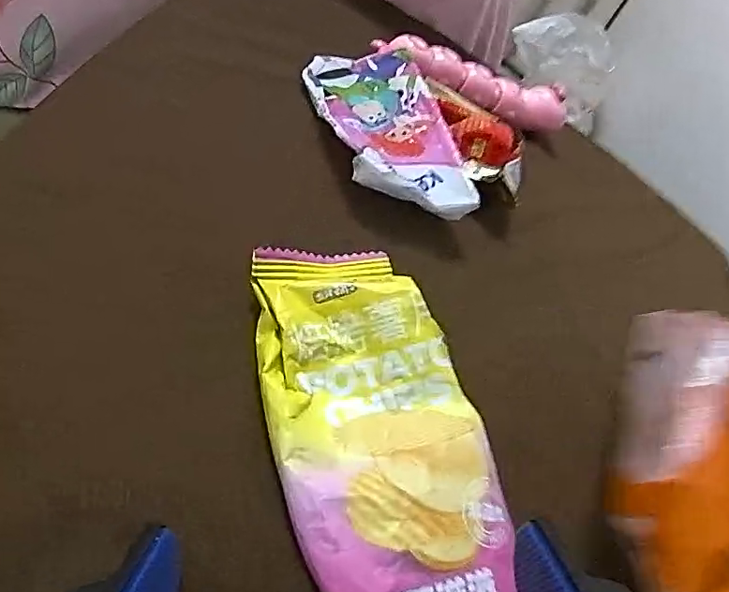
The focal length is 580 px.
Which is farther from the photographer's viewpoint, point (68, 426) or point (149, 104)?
point (149, 104)

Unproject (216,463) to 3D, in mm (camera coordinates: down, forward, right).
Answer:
(42, 138, -37)

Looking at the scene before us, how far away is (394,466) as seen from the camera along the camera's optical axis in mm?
147

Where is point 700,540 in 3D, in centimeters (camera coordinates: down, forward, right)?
(7.5, 15.4, 11.2)

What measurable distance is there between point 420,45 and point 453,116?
0.078 m

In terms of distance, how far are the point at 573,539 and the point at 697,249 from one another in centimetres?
38.4

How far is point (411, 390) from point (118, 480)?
83mm

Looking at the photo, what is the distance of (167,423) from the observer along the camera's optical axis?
13.8 cm

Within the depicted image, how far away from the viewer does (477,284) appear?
242mm

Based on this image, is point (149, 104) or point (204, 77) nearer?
point (149, 104)

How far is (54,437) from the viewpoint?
0.121 meters

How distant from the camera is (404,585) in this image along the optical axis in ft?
0.425

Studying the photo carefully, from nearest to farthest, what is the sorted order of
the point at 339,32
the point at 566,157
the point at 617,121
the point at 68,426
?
the point at 68,426, the point at 339,32, the point at 566,157, the point at 617,121

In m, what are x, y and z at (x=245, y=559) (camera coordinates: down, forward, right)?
(0.062, 0.125, -0.028)

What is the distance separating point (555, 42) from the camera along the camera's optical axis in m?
1.653

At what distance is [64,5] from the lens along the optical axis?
0.417 metres

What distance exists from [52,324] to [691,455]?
195 millimetres

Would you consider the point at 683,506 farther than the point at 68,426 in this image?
Yes

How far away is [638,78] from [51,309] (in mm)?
1897

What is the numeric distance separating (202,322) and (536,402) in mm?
129

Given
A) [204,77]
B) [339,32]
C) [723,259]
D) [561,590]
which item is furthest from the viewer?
[723,259]

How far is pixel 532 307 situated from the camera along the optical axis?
0.830 feet

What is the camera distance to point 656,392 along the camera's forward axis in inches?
6.79
